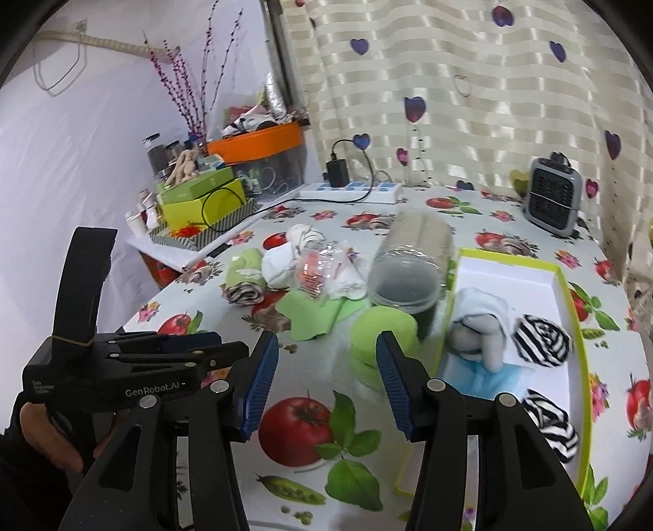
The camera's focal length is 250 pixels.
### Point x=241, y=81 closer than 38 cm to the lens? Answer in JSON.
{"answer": false}

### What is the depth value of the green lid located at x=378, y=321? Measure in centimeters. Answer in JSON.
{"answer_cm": 18.6}

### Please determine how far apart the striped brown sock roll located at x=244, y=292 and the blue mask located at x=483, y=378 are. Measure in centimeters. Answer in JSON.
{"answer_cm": 28.5}

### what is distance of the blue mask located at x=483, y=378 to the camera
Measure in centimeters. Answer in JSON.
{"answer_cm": 15.6}

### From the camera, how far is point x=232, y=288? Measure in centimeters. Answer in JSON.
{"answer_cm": 31.2}

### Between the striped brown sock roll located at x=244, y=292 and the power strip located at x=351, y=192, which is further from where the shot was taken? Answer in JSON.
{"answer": "power strip"}

